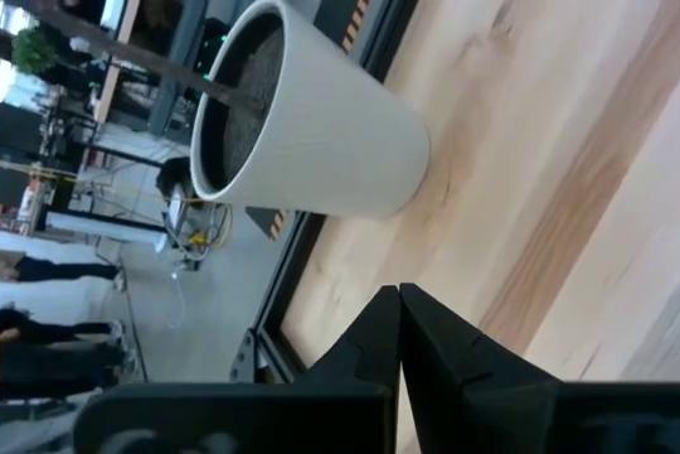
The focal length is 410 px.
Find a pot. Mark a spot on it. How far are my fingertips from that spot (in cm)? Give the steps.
Where the fingertips would meet: at (395, 302), depth ≈ 11.0 cm
Pot: at (338, 158), depth ≈ 24.8 cm
Forward = object depth - fingertip depth = 24.8 - 11.0 = 13.8 cm
Right of the fingertips ≈ -2.2 cm
Down from the fingertips ≈ -6.3 cm
Straight-line distance = √(forward² + right² + down²) = √(13.8² + (-2.2)² + (-6.3)²) = 15.3 cm
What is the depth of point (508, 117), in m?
0.262
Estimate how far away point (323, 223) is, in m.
0.395
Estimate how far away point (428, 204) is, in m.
0.299
